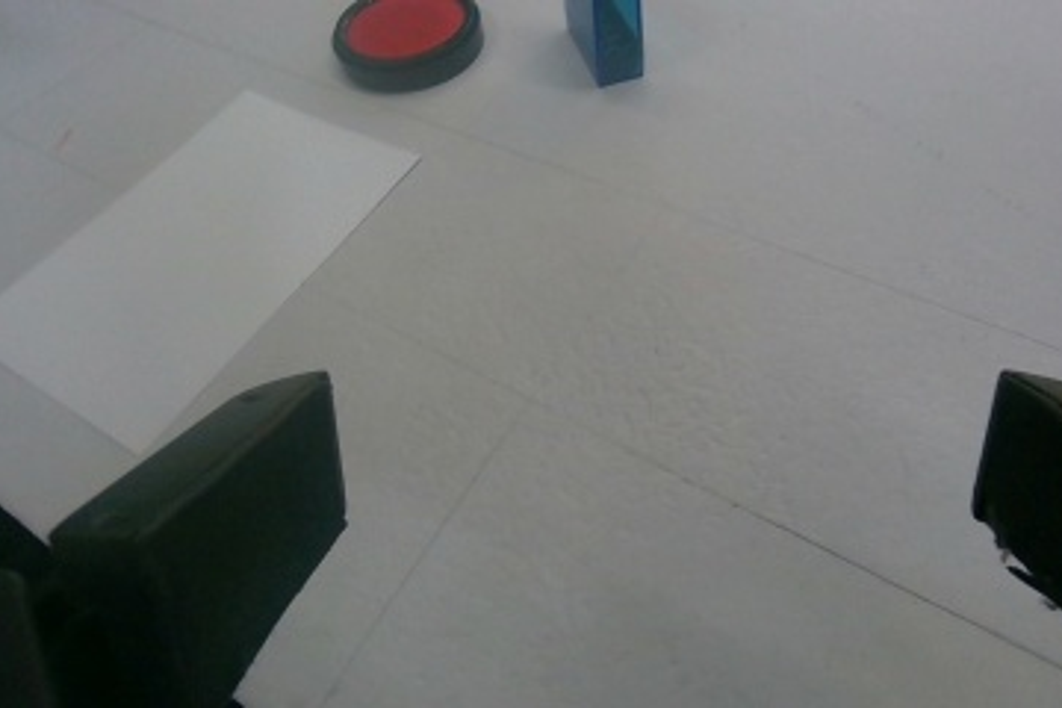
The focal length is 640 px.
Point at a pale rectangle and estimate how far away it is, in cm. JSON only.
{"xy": [128, 317], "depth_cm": 23.4}
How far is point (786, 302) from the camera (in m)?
0.214
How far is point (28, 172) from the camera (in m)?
0.280
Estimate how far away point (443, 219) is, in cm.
24.6
